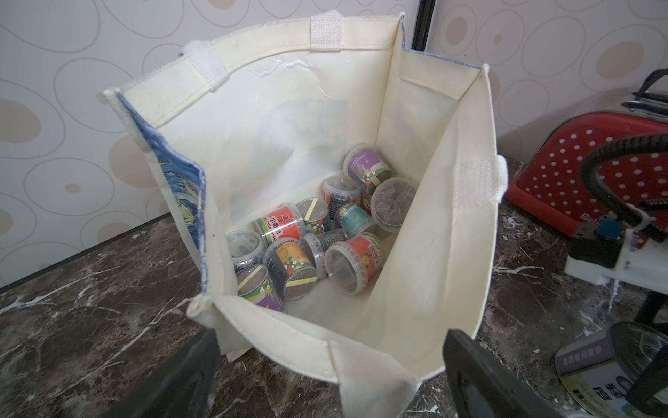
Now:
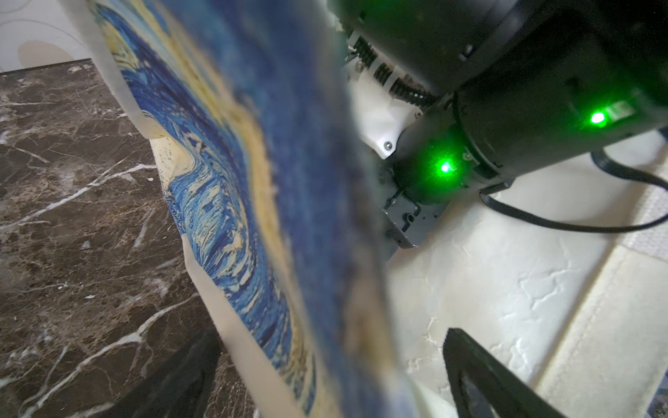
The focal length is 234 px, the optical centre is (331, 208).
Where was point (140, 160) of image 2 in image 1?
[185, 295]
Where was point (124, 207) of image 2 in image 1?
[176, 336]
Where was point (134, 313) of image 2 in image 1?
out of view
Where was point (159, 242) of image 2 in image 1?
hidden
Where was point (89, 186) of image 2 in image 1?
[149, 325]
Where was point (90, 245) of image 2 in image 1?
hidden
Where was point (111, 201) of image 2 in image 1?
[166, 334]
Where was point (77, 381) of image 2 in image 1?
out of view
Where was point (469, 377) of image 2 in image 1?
on the gripper
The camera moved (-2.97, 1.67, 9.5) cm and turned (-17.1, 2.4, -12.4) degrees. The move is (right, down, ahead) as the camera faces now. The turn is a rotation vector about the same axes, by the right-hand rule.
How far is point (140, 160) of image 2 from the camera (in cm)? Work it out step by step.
In image 1: (185, 295)
Lens distortion: small
With the camera's turn undone = (185, 295) rotated by (17.1, -2.4, 12.4) degrees = (170, 190)
Parallax in x = 170 - 140 = 30 px
Pixels from centre = 170 - 331 = -161 px
Depth = (focal length · move right - pixels from centre · move ahead) / parallax = (234 · (-2.97) - (-161) · 9.5) / 30 = (-694.98 - (-1529.5)) / 30 = 834.52 / 30 = 27.8 cm
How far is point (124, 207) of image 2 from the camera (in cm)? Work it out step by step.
In image 1: (176, 336)
Lens distortion: small, but non-square pixels can throw off triangulation
Depth ≈ 25.2 cm
